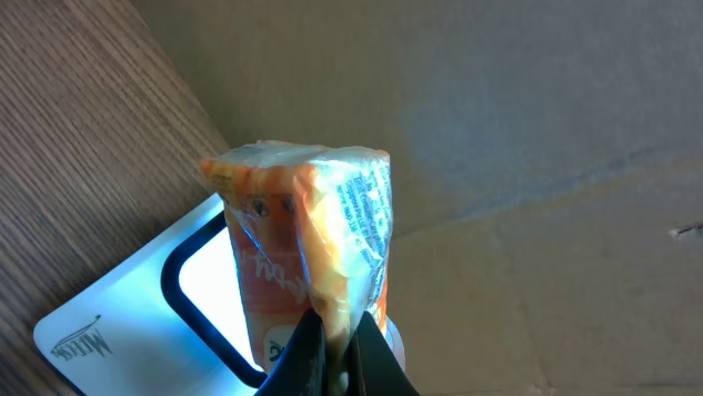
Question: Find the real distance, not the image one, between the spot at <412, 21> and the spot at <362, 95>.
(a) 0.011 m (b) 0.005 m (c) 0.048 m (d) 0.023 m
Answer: (c)

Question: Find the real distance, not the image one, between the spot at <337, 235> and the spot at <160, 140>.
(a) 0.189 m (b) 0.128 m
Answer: (a)

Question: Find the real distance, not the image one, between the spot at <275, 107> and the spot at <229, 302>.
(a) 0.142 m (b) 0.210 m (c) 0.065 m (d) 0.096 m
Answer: (a)

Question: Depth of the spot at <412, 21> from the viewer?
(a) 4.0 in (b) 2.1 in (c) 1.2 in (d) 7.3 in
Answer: (d)

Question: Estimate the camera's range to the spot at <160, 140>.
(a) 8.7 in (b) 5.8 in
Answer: (a)

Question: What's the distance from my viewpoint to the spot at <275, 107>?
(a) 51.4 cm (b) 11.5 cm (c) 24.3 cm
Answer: (c)

